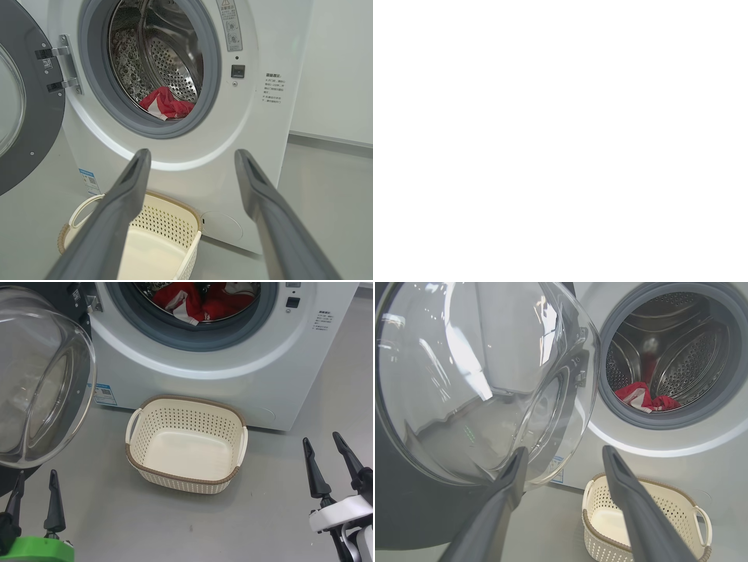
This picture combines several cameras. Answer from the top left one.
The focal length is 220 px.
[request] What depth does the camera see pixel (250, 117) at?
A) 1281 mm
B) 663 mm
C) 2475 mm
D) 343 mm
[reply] D
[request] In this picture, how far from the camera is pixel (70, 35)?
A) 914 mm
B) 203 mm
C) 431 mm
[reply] C
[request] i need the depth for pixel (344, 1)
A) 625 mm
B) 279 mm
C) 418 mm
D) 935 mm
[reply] A
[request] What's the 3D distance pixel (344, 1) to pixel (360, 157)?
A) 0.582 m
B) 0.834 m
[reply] A
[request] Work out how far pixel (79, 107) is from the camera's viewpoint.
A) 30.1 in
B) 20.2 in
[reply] B
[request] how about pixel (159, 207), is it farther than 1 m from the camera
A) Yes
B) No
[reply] B
